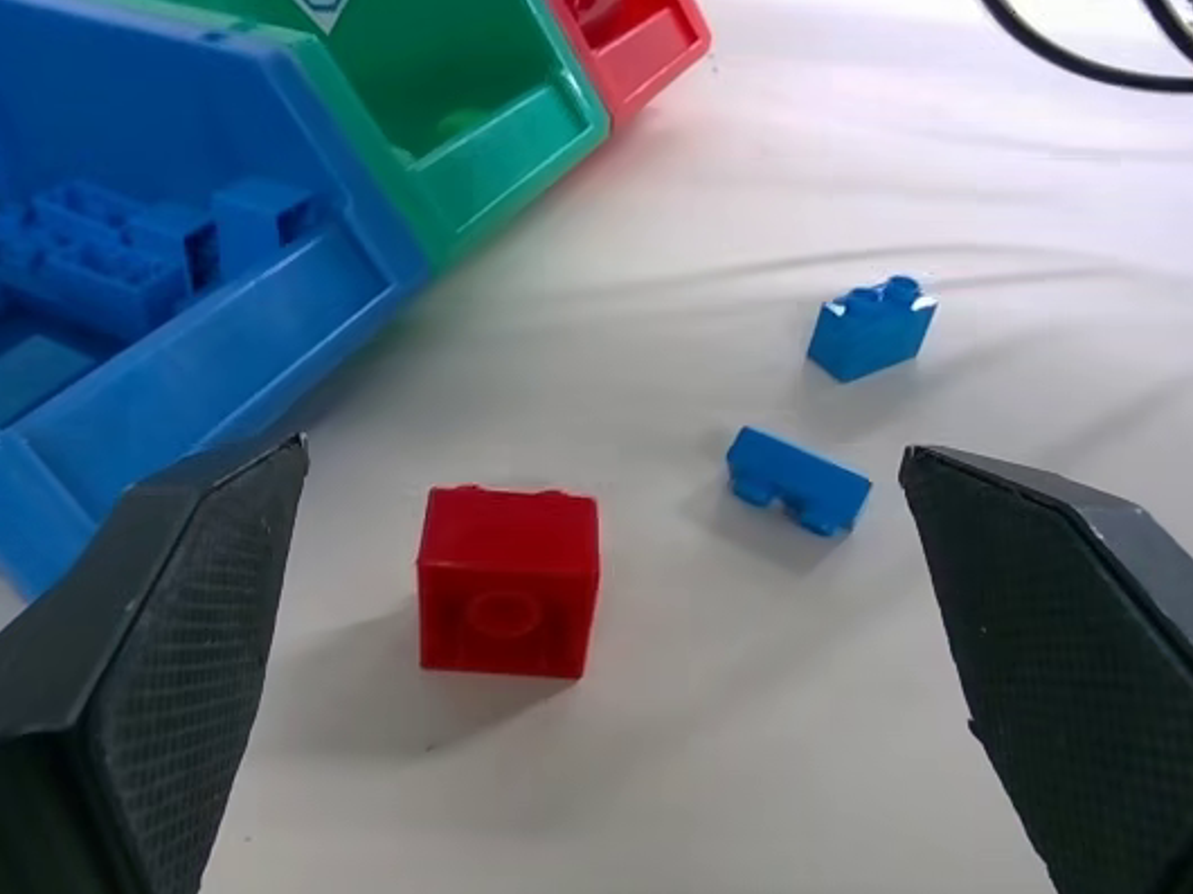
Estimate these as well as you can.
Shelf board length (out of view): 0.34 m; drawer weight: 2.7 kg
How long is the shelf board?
0.34 m

Tell me how far into the scene the red block near (507, 582) sits, measured from the camera. Answer in a sentence.
Measured from the camera, the red block near (507, 582) is 152 millimetres away.

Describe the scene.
A red block and two blue blocks lie on a white surface between two dark gripper fingers. Blue, green and red bins stand at the upper left, with more blue blocks in the blue one. Part of a black cable shows at the upper right.

What's the grasp width for the red block near (507, 582)? Answer in a sentence.
To grasp the red block near (507, 582), the gripper must open about 31 millimetres.

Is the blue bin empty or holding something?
Holding blue blocks

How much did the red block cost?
The photo can't show what the red block cost.

